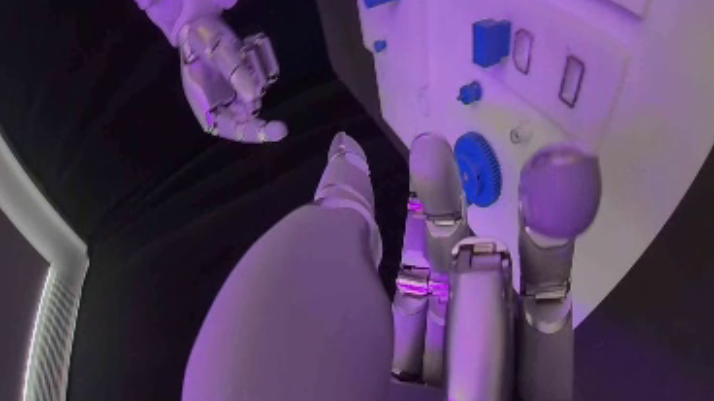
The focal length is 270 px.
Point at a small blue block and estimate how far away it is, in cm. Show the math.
Position in the image: (491, 37)
Edge pixels: (492, 20), (492, 64)
Size in pixels = 64 − 20 = 44 px
True size ≈ 2.3 cm
Depth = focal length × true size ÷ size in pixels = 270 × 2.3 ÷ 44 = 14.1 cm
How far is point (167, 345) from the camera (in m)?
0.626
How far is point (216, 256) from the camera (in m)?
0.768
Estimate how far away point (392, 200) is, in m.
0.744
